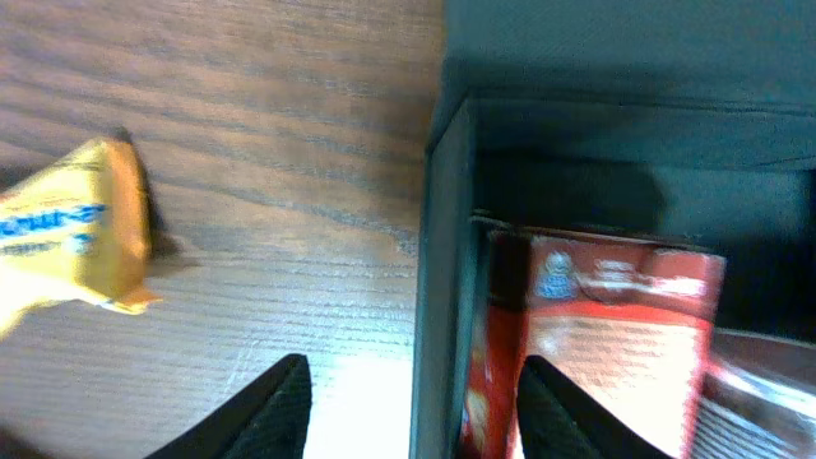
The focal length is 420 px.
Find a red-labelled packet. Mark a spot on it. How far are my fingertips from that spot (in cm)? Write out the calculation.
Where the fingertips would meet: pixel (407, 377), depth ≈ 9.5 cm
Red-labelled packet: pixel (625, 292), depth ≈ 11.6 cm
Ahead = object depth - fingertip depth = 11.6 - 9.5 = 2.1 cm
Right of the fingertips ≈ 6.1 cm
Down from the fingertips ≈ -1.6 cm
Total distance = sqrt(ahead^2 + right^2 + down^2) = sqrt(2.1^2 + 6.1^2 + (-1.6)^2) = 6.6 cm
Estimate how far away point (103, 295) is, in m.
0.132
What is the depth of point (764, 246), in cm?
16.1
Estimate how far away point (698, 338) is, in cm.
11.7
